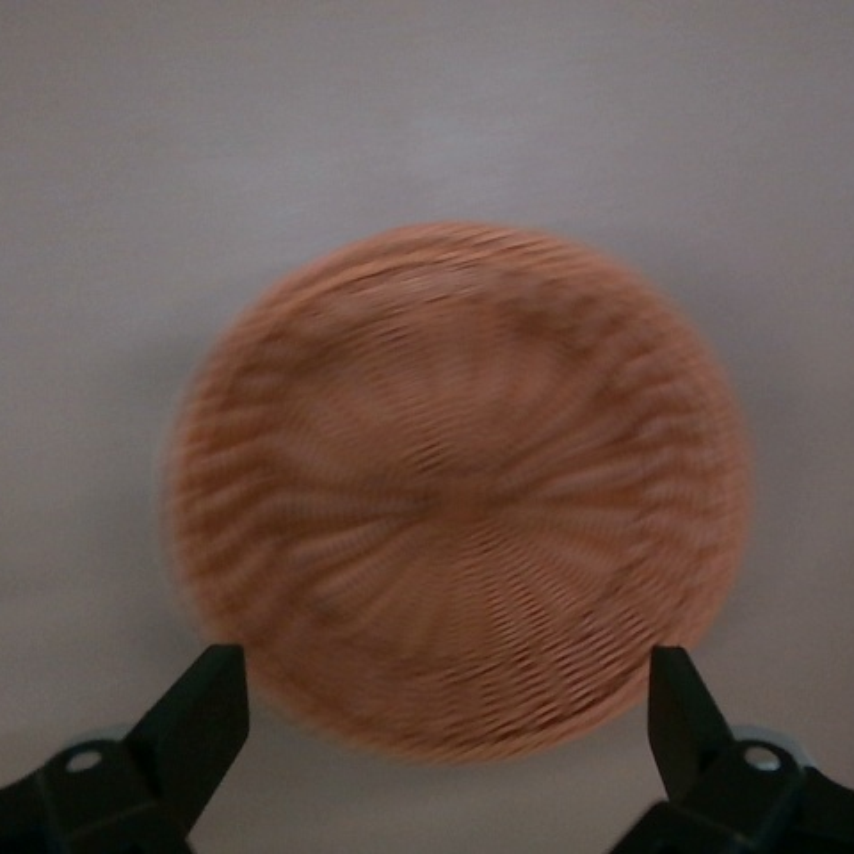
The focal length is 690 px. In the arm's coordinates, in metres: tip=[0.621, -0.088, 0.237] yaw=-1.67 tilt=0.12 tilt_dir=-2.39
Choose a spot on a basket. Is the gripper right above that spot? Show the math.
Basket: at (456, 483)
Where the gripper would land: (443, 434)
Offset right in the image ~ 0.006 m
Offset up in the image ~ -0.029 m
Image right, in the arm's axes = (cos(yaw), sin(yaw)) = (cos(-1.67), sin(-1.67)) = (-0.099, -0.995)
Image up, in the arm's axes = (-sin(yaw), cos(yaw)) = (0.995, -0.099)
Move = offset right * image right + offset up * image up = 0.006 * (-0.099, -0.995) + (-0.029) * (0.995, -0.099) = (-0.029, -0.003) m
Goal = tip + move = (0.621, -0.088) + (-0.029, -0.003) = (0.592, -0.091) m
Length of the move = sqrt((-0.029)**2 + (-0.003)**2) = 0.029 m
Lined up (within 0.02 m)? 0.029 >= 0.02, so no
